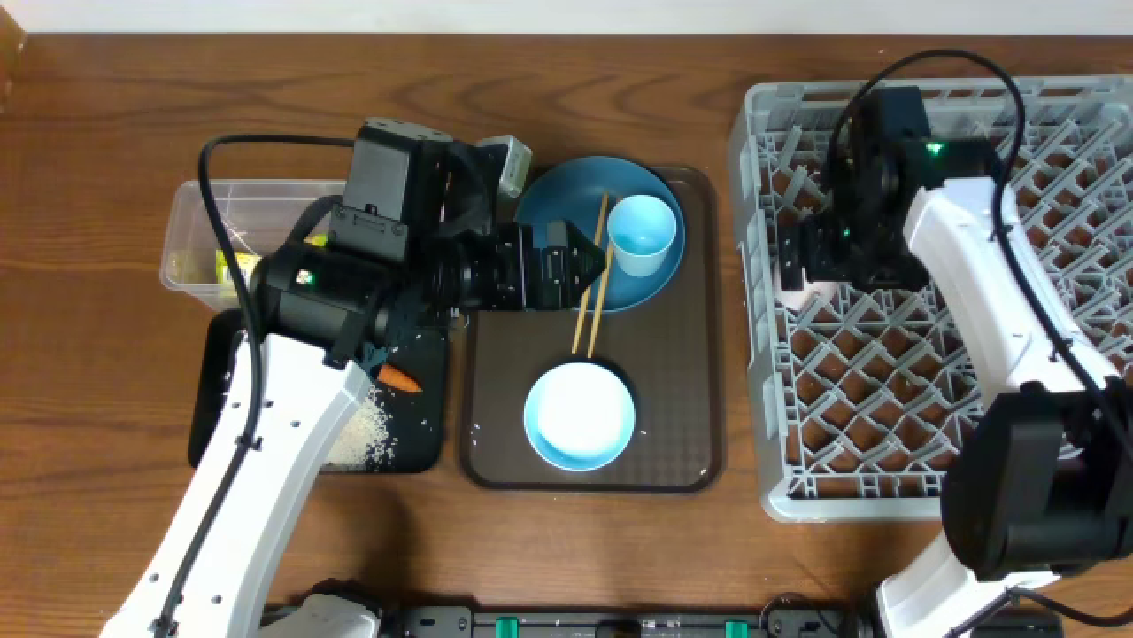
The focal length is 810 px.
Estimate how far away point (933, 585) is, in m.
0.593
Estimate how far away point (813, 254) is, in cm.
75.5
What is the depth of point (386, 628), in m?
0.702
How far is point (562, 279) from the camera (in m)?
0.575
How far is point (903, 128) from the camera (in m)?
0.652
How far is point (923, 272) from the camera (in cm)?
77.4
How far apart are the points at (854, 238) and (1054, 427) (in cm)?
30.5
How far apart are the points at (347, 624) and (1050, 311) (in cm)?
55.2
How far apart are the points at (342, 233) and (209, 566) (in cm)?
20.5
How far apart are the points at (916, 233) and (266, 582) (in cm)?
47.8
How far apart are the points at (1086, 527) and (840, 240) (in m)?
0.333
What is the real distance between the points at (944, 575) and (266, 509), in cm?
45.9
